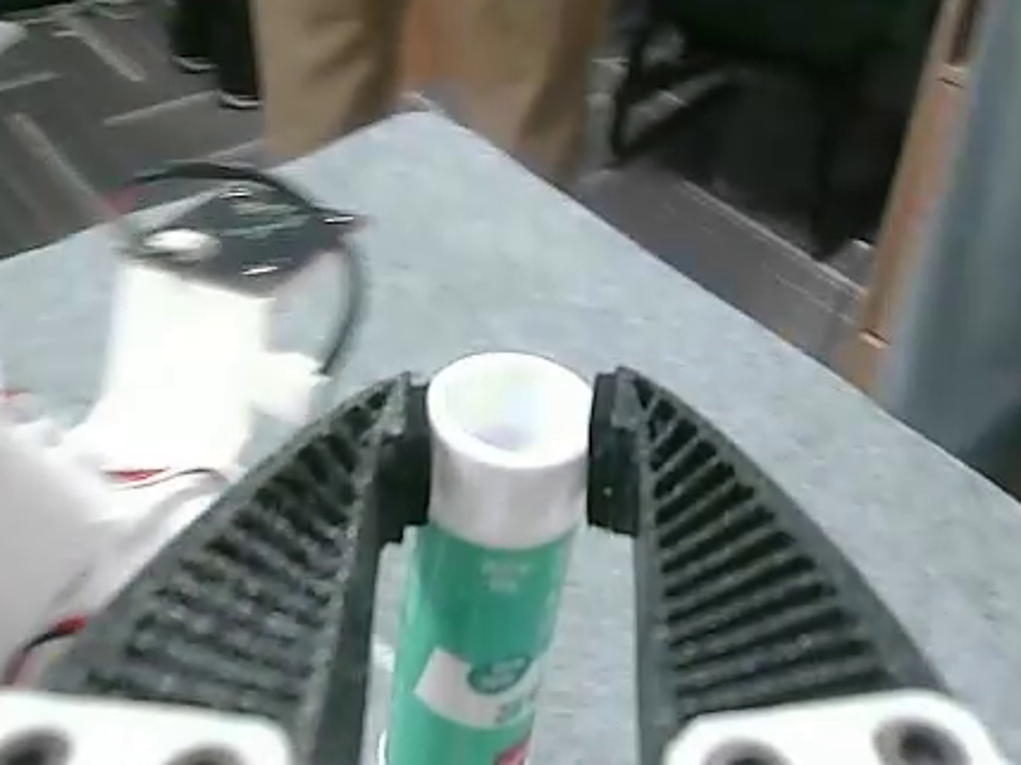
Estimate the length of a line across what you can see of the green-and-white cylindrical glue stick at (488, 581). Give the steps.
Real span ≈ 2.0 cm
Edge pixels: (407, 571), (560, 591)
Apparent span = √((560 - 407)² + (591 - 571)²) = 154 px
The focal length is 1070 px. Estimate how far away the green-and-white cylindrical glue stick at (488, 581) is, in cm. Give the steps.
Depth = focal length × real span / apparent span = 1070 × 2.0 / 154 = 13.9 cm
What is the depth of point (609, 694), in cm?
41.0
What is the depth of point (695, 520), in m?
0.10
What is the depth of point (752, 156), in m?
1.89
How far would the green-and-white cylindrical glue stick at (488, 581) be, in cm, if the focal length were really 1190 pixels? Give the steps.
Depth = focal length × real span / apparent span = 1190 × 2.0 / 154 = 15.5 cm
